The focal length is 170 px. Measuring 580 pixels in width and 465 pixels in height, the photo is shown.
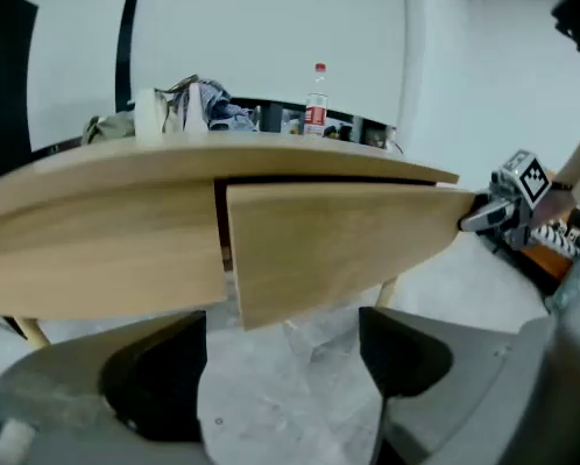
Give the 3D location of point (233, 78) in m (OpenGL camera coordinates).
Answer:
(-0.282, 0.791, -0.684)

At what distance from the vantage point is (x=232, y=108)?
633mm

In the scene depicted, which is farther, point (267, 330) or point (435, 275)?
point (435, 275)

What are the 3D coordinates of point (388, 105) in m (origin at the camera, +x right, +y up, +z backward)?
(0.698, 0.866, -0.959)

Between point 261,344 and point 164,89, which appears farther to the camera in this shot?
point 164,89

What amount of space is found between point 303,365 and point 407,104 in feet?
5.11

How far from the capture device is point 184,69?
22.76 inches

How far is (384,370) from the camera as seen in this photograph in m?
0.06

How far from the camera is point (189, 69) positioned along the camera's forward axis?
586mm

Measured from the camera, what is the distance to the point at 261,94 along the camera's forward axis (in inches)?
30.49

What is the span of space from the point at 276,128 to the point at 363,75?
26.61 inches

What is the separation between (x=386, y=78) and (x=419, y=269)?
47.46 inches

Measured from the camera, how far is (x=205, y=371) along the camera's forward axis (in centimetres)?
32.8

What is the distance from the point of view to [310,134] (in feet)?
1.59

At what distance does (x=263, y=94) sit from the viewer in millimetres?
777

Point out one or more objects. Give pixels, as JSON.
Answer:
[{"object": "drawer", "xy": [345, 247]}, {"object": "table", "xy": [78, 235]}]

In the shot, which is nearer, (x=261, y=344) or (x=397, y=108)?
(x=261, y=344)

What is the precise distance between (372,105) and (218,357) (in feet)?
4.81
